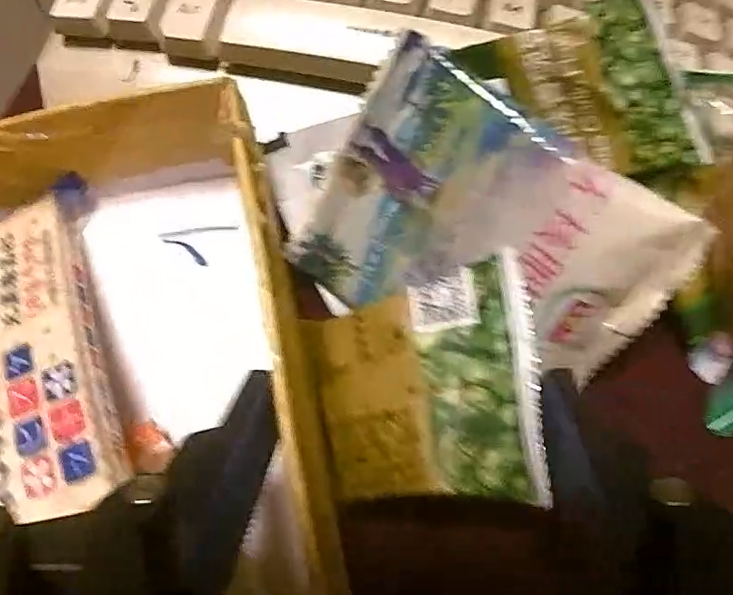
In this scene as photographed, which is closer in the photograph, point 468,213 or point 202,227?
point 468,213

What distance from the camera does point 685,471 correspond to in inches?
5.17

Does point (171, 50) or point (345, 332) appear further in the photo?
point (171, 50)

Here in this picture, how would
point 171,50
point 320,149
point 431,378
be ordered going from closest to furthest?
1. point 431,378
2. point 320,149
3. point 171,50

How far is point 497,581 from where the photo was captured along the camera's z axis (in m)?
0.127

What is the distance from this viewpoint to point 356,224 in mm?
134

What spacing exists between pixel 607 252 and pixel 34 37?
1138mm

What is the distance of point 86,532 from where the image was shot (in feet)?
0.240

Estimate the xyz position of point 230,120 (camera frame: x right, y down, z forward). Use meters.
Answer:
(-0.036, -0.045, 0.136)

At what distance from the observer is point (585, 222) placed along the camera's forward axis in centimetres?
10.9

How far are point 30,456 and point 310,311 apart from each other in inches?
3.13

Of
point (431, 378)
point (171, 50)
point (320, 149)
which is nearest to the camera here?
point (431, 378)

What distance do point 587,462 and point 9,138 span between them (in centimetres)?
16.0

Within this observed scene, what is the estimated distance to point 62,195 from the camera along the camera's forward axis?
147 millimetres

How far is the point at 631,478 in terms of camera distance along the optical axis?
8.0 centimetres

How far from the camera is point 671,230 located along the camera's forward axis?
0.107 metres

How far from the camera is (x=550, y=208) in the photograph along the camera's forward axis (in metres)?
0.111

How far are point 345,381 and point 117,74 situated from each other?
0.436ft

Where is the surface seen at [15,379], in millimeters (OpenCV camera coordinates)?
(-84, 21, 115)

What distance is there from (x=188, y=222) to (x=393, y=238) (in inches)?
2.52

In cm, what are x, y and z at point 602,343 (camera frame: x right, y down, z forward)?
(5.5, 1.2, 12.2)

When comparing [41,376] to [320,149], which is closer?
[41,376]

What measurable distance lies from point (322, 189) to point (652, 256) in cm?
8.1
